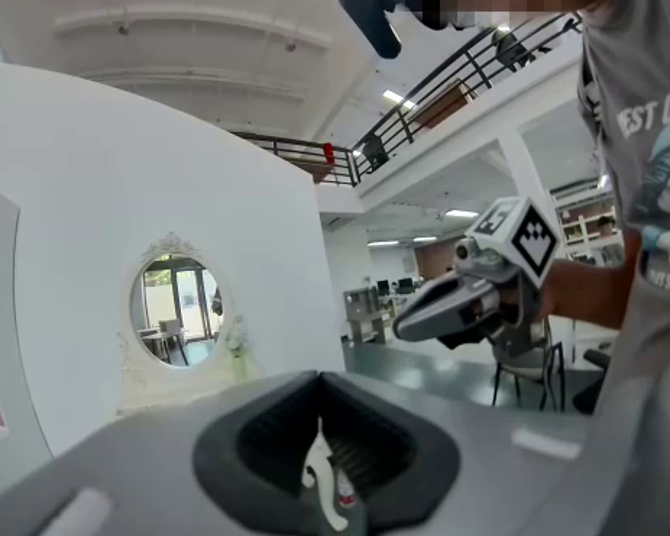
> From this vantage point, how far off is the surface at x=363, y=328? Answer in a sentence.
The distance between the lens and the surface at x=363, y=328 is 16 feet.
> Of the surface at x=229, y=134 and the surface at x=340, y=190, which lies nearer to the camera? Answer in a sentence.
Of the surface at x=229, y=134 and the surface at x=340, y=190, nearest the camera position is the surface at x=229, y=134.
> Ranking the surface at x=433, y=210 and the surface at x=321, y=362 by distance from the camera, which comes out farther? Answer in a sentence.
Of the surface at x=433, y=210 and the surface at x=321, y=362, the one sitting further away is the surface at x=433, y=210.
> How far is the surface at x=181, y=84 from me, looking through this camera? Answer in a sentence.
The depth of the surface at x=181, y=84 is 11 feet.
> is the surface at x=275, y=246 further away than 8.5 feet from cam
no
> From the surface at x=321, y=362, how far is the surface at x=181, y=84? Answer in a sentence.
As the crow flies, the surface at x=321, y=362 to the surface at x=181, y=84 is 21 feet.
